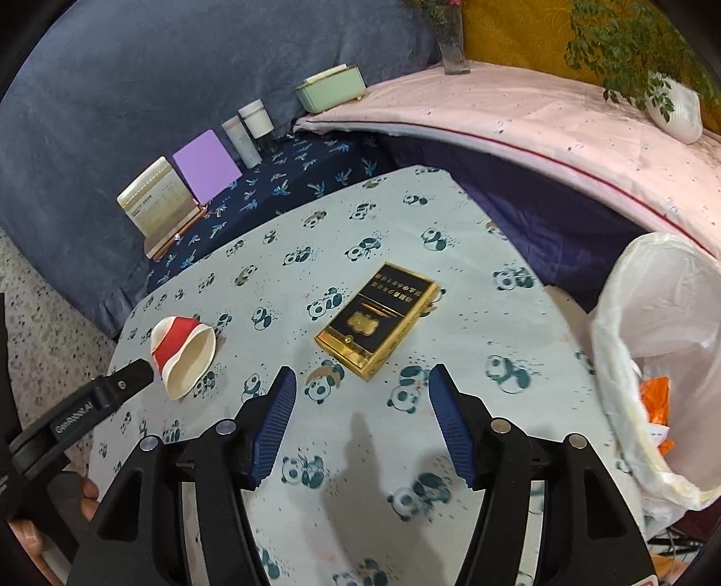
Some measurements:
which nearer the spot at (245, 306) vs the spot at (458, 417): The spot at (458, 417).
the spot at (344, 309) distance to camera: 23 centimetres.
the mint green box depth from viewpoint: 63 centimetres.
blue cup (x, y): Not visible.
